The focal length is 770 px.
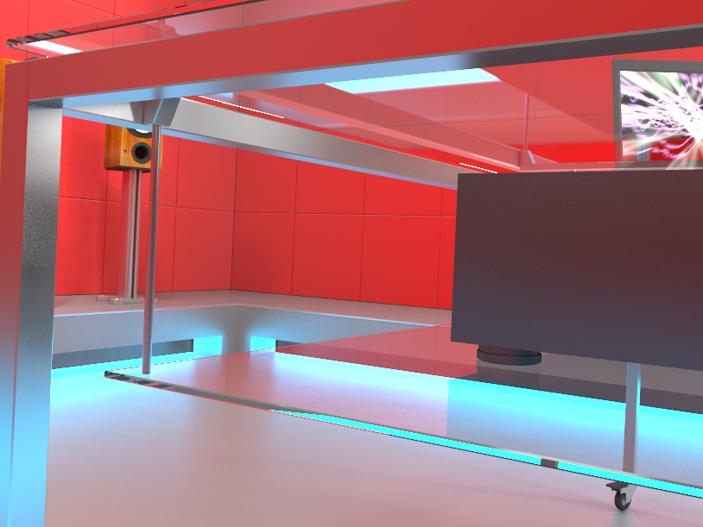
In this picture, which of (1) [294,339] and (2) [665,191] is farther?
(1) [294,339]

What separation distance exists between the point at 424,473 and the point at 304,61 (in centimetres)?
175

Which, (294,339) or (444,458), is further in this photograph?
(294,339)

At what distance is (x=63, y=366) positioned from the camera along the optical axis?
327 cm

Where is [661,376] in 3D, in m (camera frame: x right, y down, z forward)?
(0.25, 0.09, 0.61)

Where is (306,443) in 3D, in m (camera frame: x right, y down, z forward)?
(-0.13, 0.51, 2.20)

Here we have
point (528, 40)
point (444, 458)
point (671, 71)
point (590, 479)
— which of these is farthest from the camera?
point (444, 458)

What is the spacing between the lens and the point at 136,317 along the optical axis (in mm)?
3326

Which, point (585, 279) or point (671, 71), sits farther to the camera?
point (585, 279)

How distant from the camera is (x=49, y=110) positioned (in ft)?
1.53

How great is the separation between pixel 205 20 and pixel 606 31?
210 millimetres

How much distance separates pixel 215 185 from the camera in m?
4.79

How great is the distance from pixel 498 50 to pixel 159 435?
6.94ft

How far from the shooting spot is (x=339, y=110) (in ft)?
2.09

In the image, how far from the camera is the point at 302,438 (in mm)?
2256

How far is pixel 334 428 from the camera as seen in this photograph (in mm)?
2398

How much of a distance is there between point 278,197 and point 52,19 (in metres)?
1.62

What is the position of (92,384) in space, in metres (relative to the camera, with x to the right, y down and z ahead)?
(-0.98, 0.46, 2.94)

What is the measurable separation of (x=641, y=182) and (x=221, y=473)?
1550 millimetres

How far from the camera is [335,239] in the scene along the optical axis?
177 inches

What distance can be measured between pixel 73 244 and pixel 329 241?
141 cm

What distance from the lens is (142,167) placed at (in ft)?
11.9

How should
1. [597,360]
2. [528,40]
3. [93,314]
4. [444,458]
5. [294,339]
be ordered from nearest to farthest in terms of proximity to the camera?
[528,40] → [597,360] → [444,458] → [93,314] → [294,339]
